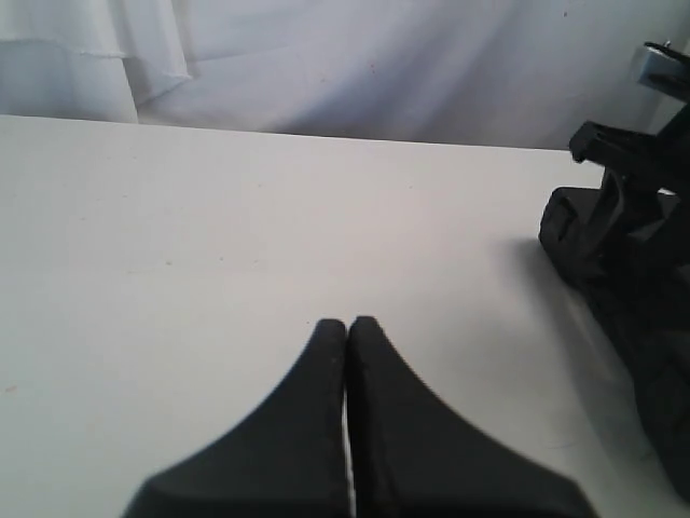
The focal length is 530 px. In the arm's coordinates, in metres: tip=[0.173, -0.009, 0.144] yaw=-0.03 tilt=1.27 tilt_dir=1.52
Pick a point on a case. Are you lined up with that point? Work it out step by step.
Case: pixel (660, 378)
Going straight down, the gripper lands: below the image
Error right in the image ≈ 0.186 m
Error up in the image ≈ 0.116 m
Image right, in the arm's axes = (cos(yaw), sin(yaw)) = (cos(-0.03), sin(-0.03)) = (1.000, -0.030)
Image up, in the arm's axes = (-sin(yaw), cos(yaw)) = (0.030, 1.000)
Move = error right × image right + error up × image up = 0.186 × (1.000, -0.030) + 0.116 × (0.030, 1.000) = (0.189, 0.110) m
Target = tip + move = (0.173, -0.009) + (0.189, 0.110) = (0.362, 0.101) m
Length of the move = √(0.189² + 0.110²) = 0.219 m
Lined up (within 0.02 m)? 0.219 ≥ 0.02, so no
